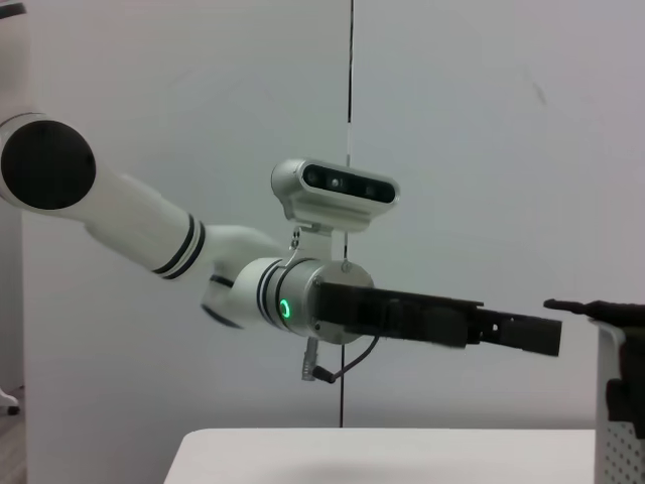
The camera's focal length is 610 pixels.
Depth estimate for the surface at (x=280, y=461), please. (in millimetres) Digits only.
682
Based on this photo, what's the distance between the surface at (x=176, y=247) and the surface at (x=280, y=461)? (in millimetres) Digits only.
334
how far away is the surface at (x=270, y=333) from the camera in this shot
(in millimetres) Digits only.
785
